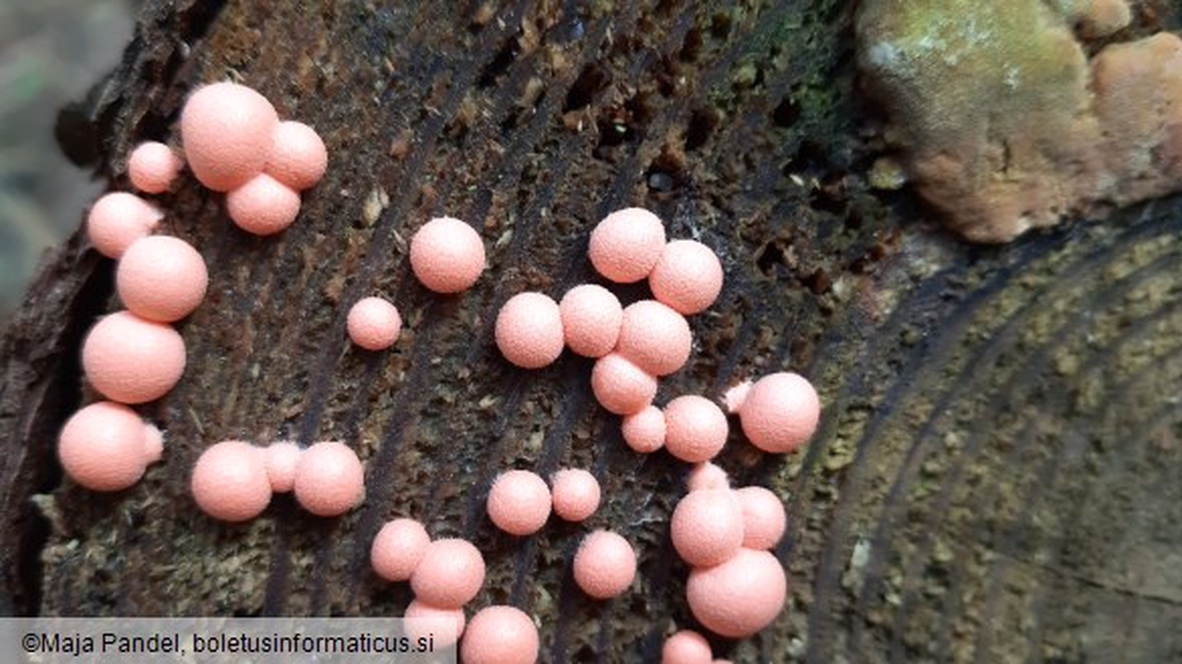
Quick check: width of the small pink sphere at (227, 134)?
~1 cm

Please report the distance between the lens and the small pink sphere at (227, 134).
~13 cm

